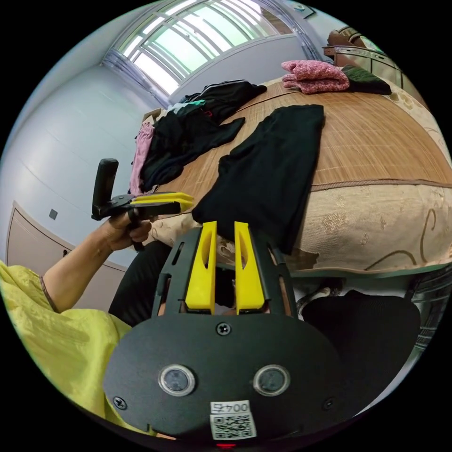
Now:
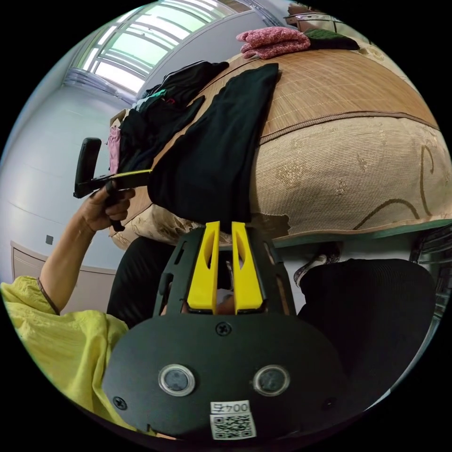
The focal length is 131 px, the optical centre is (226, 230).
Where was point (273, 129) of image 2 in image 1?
[323, 180]
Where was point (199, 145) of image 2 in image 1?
[250, 173]
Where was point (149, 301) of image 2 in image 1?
hidden
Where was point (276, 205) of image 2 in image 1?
[315, 245]
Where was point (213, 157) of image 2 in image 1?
[267, 190]
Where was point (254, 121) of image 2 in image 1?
[308, 168]
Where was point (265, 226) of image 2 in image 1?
[298, 260]
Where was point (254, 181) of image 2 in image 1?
[303, 222]
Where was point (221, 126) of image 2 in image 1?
[273, 161]
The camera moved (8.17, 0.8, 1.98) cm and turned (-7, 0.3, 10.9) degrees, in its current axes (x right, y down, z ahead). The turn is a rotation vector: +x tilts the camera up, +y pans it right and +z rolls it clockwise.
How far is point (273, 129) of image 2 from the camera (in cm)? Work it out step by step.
Match in image 1: (323, 180)
Lens distortion: too large to triangulate
Depth by eye ≈ 15.8 cm
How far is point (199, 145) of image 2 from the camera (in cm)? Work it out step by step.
Match in image 1: (250, 173)
Lens distortion: too large to triangulate
Depth by eye ≈ 24.4 cm
